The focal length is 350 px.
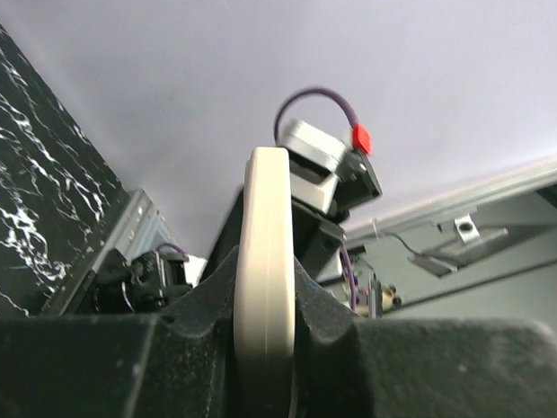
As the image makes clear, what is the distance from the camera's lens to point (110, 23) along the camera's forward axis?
1.841 ft

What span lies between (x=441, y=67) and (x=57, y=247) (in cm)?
68.6

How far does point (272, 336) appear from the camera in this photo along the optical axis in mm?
66

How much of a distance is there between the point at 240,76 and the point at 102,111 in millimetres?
266

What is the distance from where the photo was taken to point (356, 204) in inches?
13.48

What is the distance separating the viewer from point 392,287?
9.922ft

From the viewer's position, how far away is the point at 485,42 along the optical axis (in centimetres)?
59.5

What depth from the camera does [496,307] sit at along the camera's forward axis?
8.782 ft

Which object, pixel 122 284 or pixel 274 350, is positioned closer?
pixel 274 350

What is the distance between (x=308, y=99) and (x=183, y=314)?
613mm

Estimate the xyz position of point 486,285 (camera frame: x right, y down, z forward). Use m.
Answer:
(1.668, 0.613, 2.836)

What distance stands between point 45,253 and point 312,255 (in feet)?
1.336

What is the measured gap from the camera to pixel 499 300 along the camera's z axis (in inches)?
106.66

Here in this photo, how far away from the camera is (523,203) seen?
3.267 metres

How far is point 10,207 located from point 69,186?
12.1cm

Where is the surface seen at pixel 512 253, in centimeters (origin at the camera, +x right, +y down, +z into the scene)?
(195.3, 36.8, 295.6)

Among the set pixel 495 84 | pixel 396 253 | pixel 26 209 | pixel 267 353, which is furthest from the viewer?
pixel 396 253

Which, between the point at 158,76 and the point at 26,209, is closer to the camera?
the point at 26,209

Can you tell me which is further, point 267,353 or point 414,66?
point 414,66

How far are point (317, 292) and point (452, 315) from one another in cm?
308.6

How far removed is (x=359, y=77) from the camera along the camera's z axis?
624mm

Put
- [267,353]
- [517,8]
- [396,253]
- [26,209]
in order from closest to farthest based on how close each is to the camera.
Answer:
[267,353] < [26,209] < [517,8] < [396,253]

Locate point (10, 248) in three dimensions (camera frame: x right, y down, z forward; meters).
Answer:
(-0.335, 0.049, 0.424)
